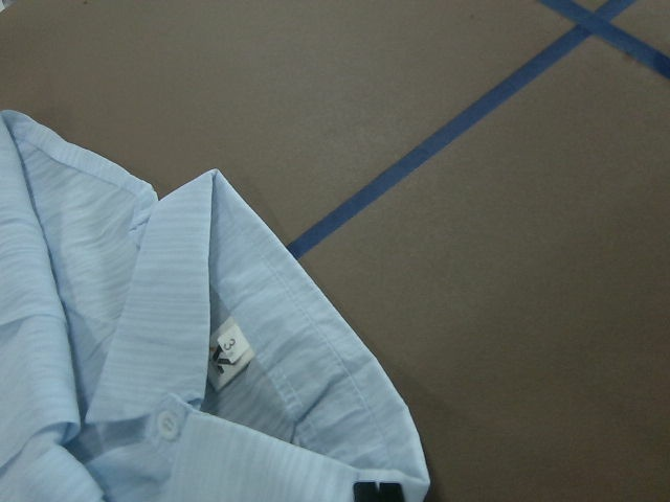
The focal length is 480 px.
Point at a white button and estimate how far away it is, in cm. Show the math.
Pixel: (169, 423)
Opposite edges: (168, 410), (168, 439)
Apparent size = 439 - 410 = 29 px
Physical size ≈ 1.2 cm
Depth = focal length * physical size / apparent size = 480 * 1.2 / 29 = 19.9 cm
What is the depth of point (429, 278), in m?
0.214
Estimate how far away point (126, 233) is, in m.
0.278
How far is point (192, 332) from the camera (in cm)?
21.7
